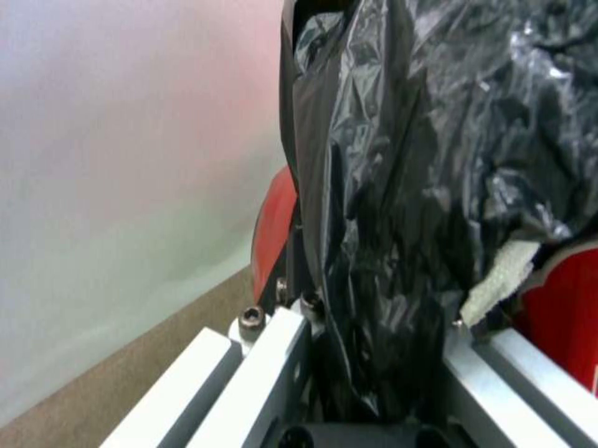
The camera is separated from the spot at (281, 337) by 8.1 cm.
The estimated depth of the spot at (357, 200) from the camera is 7.9 cm.
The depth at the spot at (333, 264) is 8.0 cm.
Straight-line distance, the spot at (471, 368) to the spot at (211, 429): 6.0 cm.
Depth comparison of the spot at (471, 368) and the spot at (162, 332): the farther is the spot at (162, 332).
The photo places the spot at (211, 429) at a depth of 6.1 cm.
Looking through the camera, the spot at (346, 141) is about 8.0 cm away.
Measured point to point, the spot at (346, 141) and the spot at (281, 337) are 4.3 cm apart.
